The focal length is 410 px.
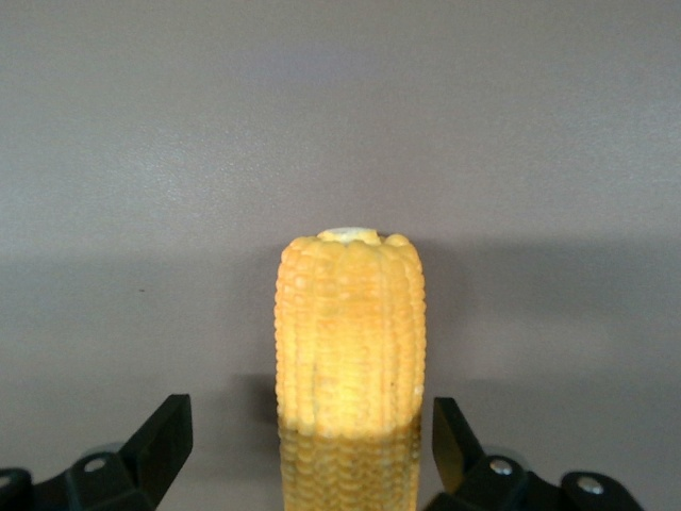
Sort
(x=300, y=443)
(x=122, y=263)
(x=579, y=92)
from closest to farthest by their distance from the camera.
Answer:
(x=300, y=443), (x=579, y=92), (x=122, y=263)

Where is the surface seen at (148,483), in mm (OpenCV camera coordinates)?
(-55, 64, 115)

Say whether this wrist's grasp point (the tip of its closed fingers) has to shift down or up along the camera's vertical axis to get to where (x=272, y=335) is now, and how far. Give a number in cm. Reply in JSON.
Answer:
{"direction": "up", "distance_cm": 2.7}

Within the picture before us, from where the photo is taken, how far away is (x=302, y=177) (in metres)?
0.164

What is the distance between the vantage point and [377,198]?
0.162 metres

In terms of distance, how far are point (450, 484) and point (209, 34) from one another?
183 mm

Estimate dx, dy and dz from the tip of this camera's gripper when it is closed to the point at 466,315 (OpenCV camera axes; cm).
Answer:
(6.0, -3.6, 0.0)

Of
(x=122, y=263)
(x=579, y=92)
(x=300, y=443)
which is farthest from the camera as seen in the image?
(x=122, y=263)

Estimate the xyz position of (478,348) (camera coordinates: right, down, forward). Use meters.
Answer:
(0.054, 0.037, 0.165)

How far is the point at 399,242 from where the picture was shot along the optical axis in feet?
0.456

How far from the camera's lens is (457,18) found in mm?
153

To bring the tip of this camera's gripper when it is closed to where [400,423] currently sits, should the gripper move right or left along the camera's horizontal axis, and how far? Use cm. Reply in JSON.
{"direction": "right", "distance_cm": 2.9}

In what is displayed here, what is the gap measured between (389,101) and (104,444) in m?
0.192

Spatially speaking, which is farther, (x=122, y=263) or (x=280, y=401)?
(x=122, y=263)

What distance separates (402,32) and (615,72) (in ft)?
0.262

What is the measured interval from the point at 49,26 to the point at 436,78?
0.518 ft

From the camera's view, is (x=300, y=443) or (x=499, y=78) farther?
(x=499, y=78)

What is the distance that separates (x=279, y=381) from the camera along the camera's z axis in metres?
0.137

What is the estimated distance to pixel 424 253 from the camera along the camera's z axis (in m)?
0.163

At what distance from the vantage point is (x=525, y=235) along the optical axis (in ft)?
0.522

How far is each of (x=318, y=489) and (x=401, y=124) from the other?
0.432 feet

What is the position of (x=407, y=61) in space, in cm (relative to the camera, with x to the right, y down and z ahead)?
(2.4, -7.5, 15.6)

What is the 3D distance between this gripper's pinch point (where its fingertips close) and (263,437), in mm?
32

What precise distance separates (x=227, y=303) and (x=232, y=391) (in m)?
0.038

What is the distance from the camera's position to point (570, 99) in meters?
0.153

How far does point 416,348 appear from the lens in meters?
0.133
